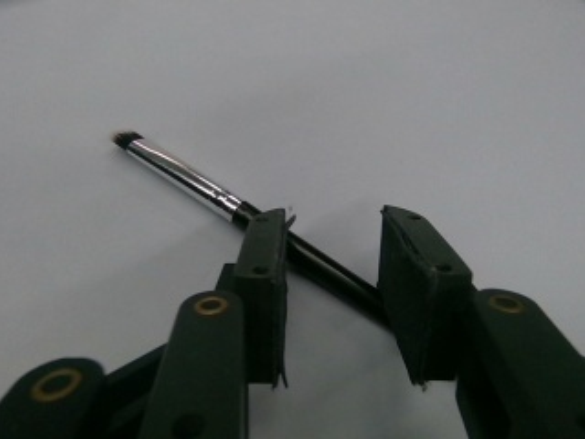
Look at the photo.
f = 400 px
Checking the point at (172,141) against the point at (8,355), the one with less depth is the point at (8,355).
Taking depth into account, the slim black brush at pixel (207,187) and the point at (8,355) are 6.8 centimeters apart.
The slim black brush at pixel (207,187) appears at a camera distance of 12.3 centimeters.
